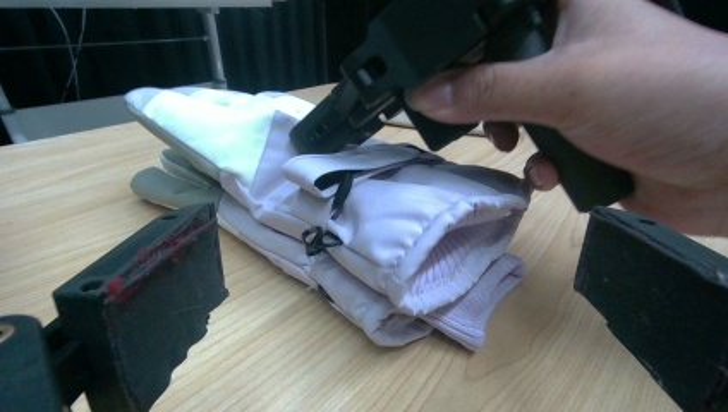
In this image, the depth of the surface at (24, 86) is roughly 1.20 metres.
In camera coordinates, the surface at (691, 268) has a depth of 0.06 metres.
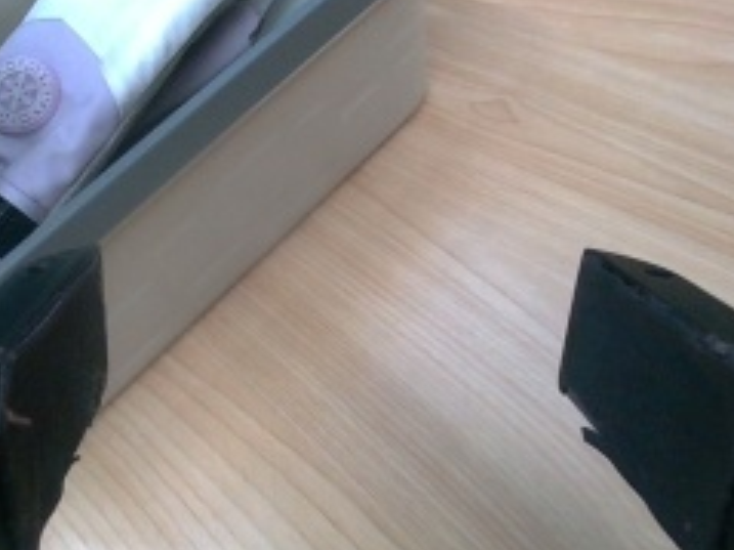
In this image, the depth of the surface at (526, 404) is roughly 0.22 metres.
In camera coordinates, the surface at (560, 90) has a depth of 0.28 metres.
